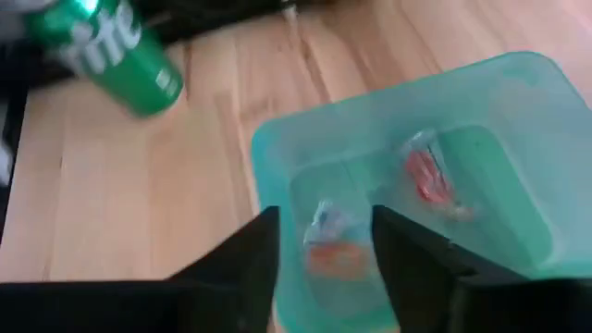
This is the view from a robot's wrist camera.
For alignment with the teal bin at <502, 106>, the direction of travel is right.
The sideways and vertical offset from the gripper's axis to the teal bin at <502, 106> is 12.8 cm right and 2.2 cm up.
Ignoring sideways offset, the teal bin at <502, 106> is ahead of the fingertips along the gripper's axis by 11.2 cm.
